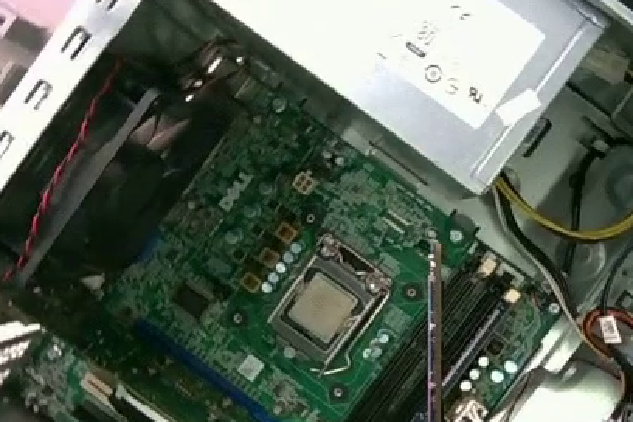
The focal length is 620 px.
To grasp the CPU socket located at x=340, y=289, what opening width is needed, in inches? About 2.0 inches.
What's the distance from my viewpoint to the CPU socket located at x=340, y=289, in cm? About 36.2 centimeters.
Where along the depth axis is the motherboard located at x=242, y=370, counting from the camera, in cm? About 37.0 centimeters.
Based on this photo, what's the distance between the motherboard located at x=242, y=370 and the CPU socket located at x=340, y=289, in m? About 0.078 meters.
